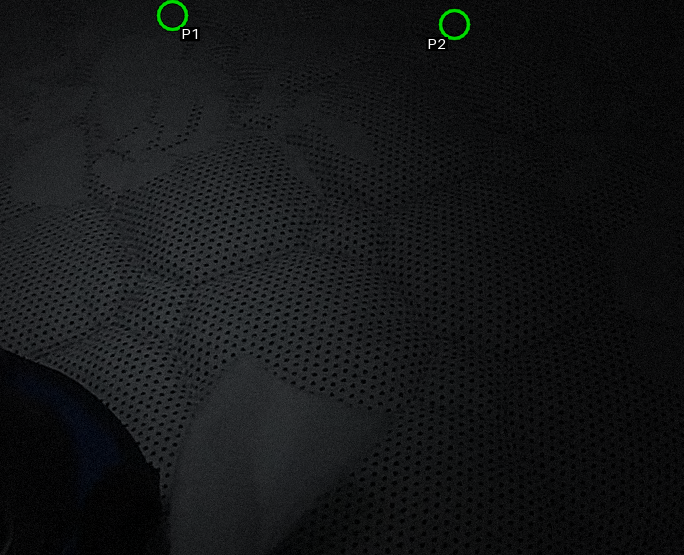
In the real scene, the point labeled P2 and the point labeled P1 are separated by 0.14 m, point to point.
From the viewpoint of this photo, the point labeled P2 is 0.31 m away.
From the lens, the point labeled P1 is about 0.35 m away.
